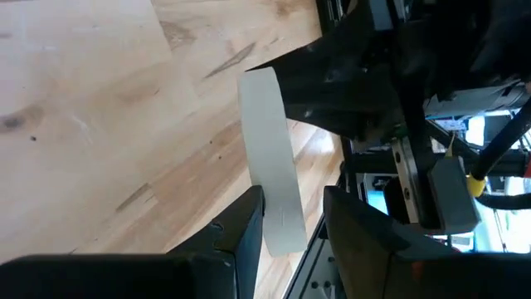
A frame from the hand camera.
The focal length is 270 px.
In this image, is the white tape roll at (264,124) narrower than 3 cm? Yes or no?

Yes.

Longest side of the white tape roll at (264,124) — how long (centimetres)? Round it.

8 cm.

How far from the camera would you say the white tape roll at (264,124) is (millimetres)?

109 mm.

